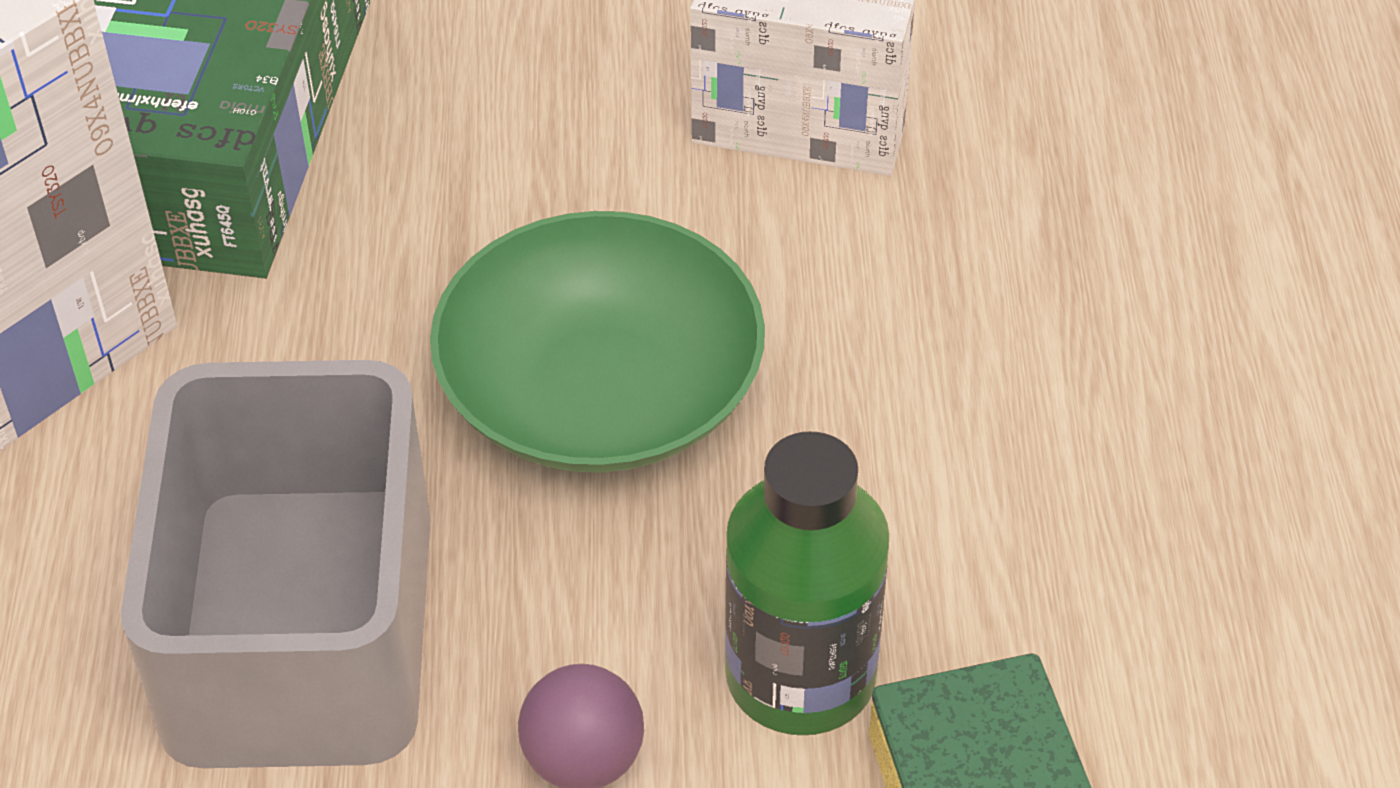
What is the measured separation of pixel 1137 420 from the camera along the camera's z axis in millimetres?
941

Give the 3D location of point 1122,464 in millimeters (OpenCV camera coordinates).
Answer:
(160, 27, 928)

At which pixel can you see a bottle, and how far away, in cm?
(805, 589), 78.8 cm

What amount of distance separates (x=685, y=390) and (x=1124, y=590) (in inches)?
7.25

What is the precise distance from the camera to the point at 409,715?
0.84m

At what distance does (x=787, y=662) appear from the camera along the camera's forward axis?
81.8 cm

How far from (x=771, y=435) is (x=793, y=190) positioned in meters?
0.13

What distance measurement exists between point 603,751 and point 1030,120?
374 millimetres

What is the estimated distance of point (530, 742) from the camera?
81.7 cm

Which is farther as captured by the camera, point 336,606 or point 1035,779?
point 336,606

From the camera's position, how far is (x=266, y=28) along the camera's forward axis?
38.89 inches

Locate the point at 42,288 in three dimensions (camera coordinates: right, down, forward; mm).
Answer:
(-242, -39, 901)

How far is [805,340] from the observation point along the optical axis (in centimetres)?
96.8

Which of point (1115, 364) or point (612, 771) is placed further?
point (1115, 364)

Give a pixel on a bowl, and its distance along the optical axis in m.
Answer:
(597, 340), 0.963 m

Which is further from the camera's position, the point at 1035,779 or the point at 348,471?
the point at 348,471

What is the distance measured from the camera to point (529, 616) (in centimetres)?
88.5

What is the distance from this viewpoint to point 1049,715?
0.82 meters

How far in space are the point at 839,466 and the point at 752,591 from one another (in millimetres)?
53
